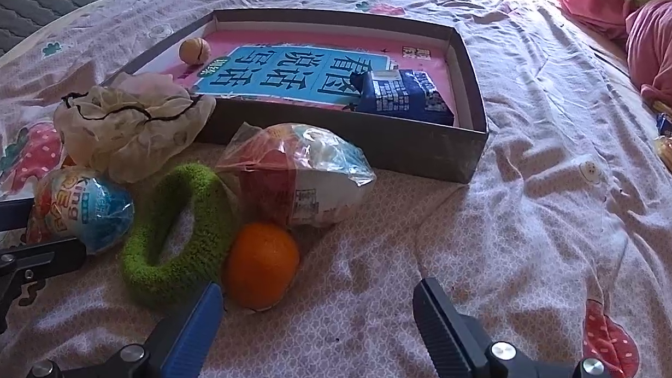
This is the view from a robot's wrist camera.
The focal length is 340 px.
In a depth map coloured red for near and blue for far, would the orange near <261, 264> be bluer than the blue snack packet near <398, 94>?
no
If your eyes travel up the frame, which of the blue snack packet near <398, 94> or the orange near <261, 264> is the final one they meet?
the blue snack packet
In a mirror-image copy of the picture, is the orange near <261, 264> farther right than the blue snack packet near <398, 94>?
yes
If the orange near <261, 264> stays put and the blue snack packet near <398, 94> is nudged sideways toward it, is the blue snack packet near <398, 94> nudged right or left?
left
